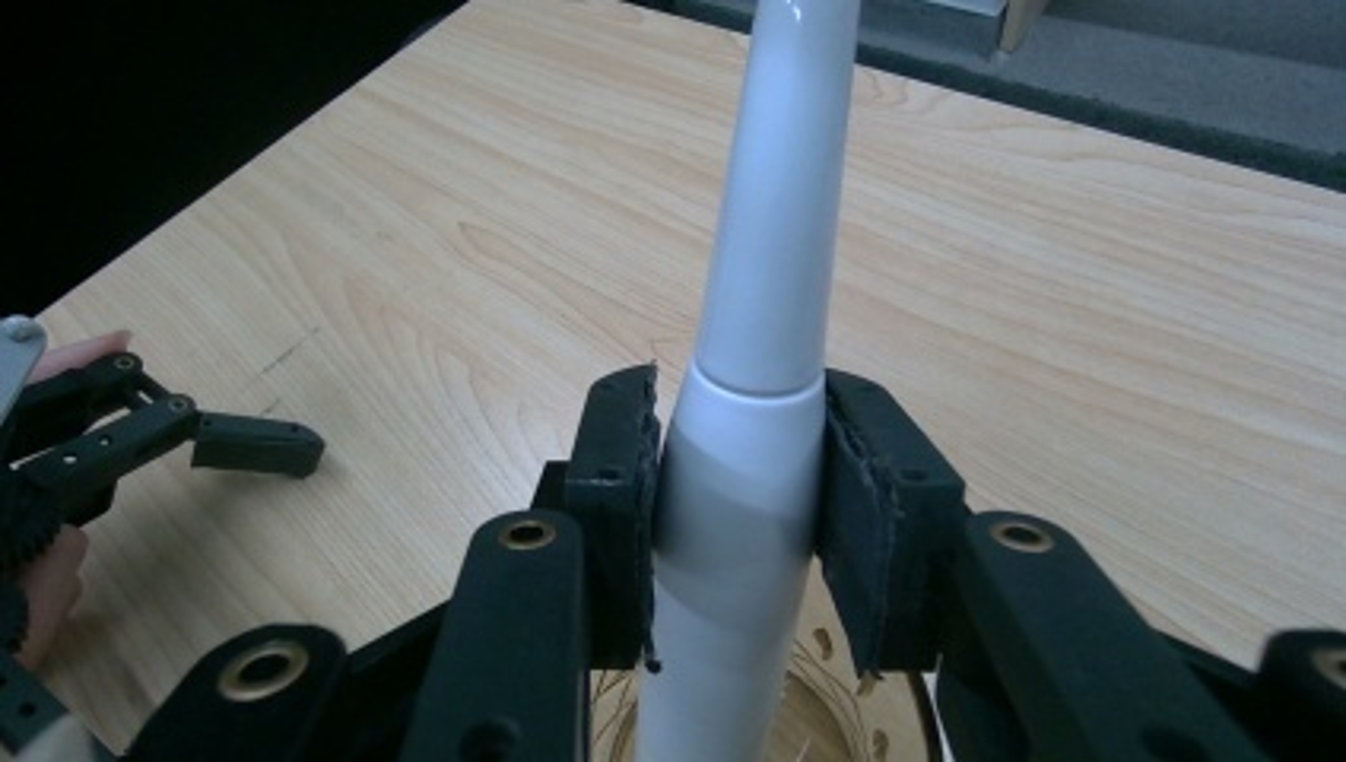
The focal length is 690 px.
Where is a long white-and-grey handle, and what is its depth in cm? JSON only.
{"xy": [760, 347], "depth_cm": 8.2}
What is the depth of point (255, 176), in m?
0.377
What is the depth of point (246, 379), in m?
0.293
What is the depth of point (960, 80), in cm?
119.3
